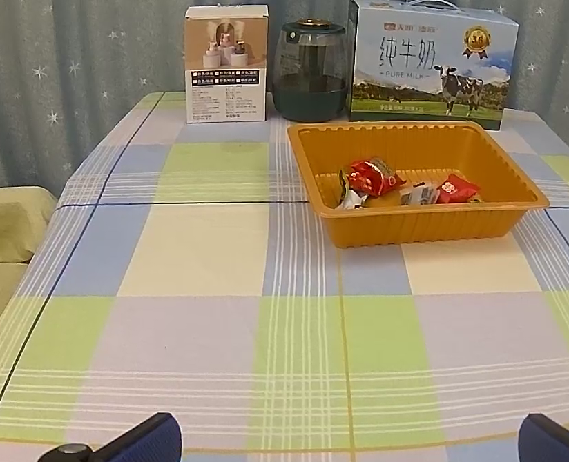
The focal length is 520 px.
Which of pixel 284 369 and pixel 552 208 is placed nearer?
pixel 284 369

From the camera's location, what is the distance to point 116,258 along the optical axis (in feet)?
1.782

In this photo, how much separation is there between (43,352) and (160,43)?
0.752 metres

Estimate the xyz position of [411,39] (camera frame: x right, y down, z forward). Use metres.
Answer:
(0.194, -0.314, 0.776)

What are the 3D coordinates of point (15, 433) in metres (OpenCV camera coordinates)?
(-0.222, 0.153, 0.351)

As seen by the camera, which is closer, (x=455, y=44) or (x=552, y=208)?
(x=552, y=208)

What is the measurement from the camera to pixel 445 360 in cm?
41.7

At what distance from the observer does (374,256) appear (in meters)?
0.543

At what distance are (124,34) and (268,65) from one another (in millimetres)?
343

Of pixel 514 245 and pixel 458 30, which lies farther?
pixel 458 30

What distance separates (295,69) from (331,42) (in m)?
0.073

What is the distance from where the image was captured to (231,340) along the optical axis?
44.3 cm

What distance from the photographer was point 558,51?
3.145ft

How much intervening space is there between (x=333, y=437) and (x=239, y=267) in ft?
0.732

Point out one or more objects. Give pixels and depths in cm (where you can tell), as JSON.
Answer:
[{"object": "blue milk carton", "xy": [431, 60], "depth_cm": 79.4}, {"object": "orange plastic tray", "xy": [431, 231], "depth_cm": 55.1}, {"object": "small white box", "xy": [226, 63], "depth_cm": 79.8}, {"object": "dark glass jar", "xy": [311, 69]}]

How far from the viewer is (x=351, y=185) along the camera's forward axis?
0.632 m

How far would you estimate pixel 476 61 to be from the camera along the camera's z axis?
79.1 cm

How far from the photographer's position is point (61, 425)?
14.24 inches
